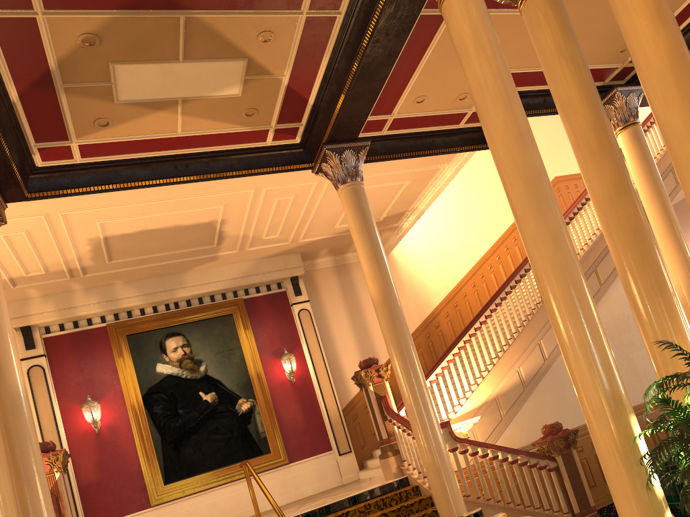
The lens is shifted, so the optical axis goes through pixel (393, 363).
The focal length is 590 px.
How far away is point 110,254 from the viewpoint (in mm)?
9474

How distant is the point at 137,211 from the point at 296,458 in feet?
17.7

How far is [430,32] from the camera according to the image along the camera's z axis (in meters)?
6.48

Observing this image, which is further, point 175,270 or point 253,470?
point 175,270

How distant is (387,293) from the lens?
7.40 m

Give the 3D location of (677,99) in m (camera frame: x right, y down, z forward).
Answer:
(1.97, -1.83, 4.08)

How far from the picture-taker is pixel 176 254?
33.8 feet

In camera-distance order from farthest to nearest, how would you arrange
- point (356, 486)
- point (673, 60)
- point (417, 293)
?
point (417, 293) > point (356, 486) > point (673, 60)

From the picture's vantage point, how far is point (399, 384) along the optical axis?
289 inches

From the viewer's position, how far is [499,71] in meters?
4.60

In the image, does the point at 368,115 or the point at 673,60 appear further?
the point at 368,115

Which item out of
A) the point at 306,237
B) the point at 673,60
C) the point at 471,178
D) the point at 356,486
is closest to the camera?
the point at 673,60

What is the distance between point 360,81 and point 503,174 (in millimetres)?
2726

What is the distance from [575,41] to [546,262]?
2082mm

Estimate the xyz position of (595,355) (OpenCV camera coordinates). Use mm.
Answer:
(1494, -56, 4290)

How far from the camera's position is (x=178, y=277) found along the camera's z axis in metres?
11.1

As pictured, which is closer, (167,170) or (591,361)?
(591,361)

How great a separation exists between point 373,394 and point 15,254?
5.62 meters

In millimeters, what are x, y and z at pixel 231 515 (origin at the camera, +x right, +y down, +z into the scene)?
(-2895, 2818, 10767)

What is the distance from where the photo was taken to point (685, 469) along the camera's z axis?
3441 mm

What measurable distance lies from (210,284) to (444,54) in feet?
20.8

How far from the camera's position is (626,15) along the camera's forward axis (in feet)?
14.0

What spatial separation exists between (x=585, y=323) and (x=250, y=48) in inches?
171
